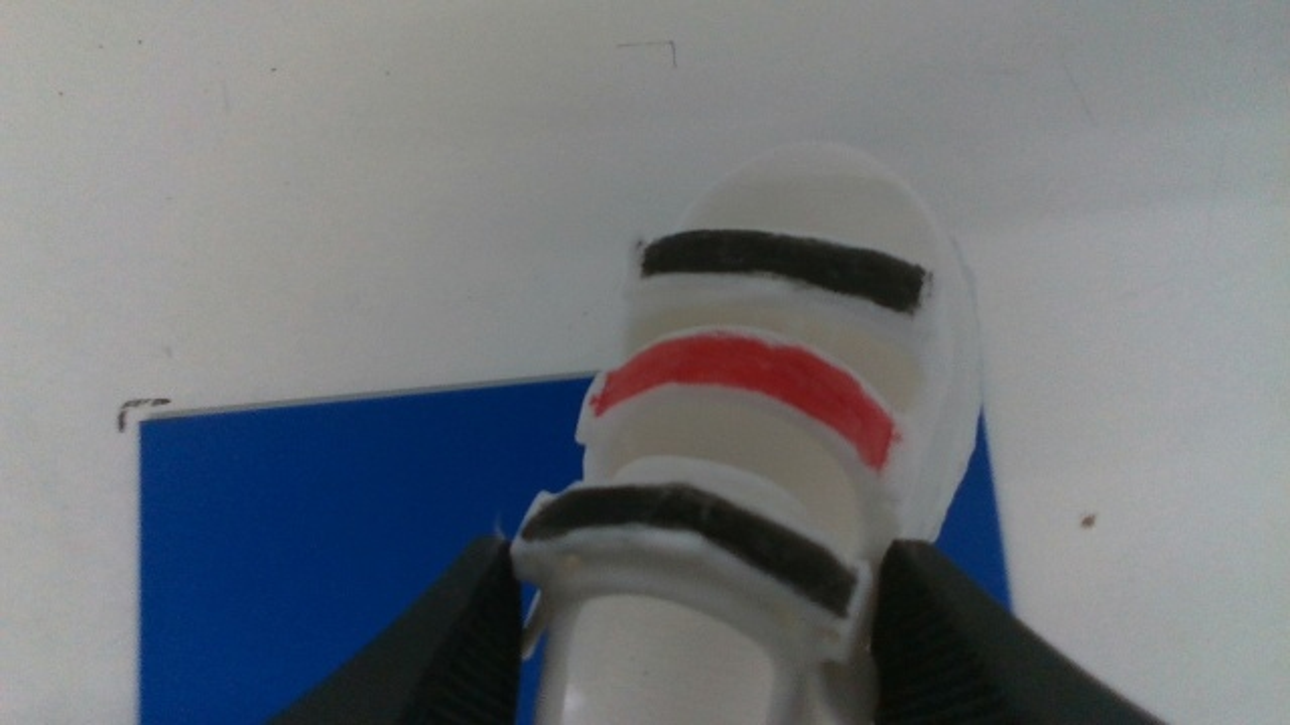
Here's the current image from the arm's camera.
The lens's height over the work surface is twenty-one centimetres.
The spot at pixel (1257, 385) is zero centimetres above the work surface.
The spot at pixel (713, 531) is eleven centimetres above the work surface.
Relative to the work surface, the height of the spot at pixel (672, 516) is eleven centimetres.
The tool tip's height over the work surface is eight centimetres.
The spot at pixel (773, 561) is eleven centimetres above the work surface.
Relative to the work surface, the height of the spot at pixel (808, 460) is ten centimetres.
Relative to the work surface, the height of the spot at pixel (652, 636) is eleven centimetres.
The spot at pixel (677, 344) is ten centimetres above the work surface.
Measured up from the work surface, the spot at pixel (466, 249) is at zero centimetres.
